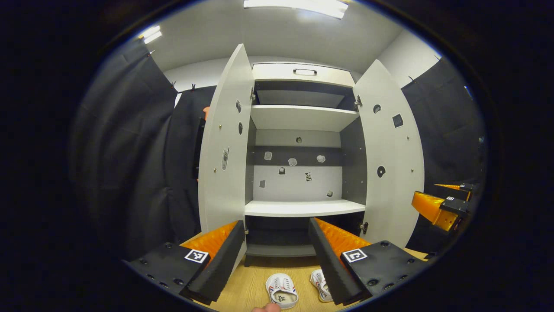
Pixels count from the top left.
pixel (270, 141) or pixel (204, 149) farther away	pixel (270, 141)
pixel (324, 189) depth	71 cm
line length pixel (270, 141) to pixel (390, 144)	56 cm
pixel (174, 133) camera depth	92 cm
line length pixel (318, 56) to pixel (324, 189)	214 cm
